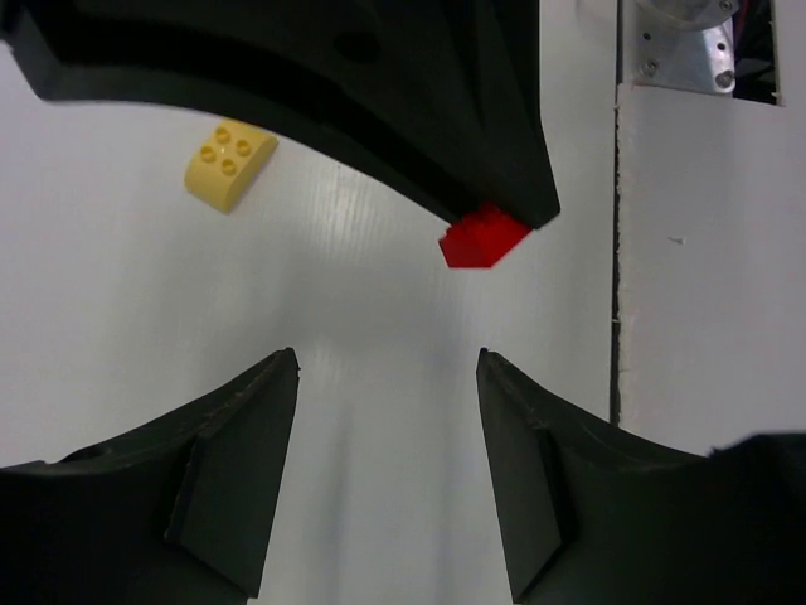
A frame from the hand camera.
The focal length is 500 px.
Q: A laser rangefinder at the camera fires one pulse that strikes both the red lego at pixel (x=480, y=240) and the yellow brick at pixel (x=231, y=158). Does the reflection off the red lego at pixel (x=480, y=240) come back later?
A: No
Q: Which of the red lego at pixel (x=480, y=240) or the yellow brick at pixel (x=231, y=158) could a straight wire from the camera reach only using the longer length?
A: The yellow brick
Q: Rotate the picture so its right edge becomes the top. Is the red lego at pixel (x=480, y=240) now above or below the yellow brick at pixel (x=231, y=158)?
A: Above
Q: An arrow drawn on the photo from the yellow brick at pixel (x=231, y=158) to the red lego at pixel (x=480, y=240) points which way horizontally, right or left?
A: Right
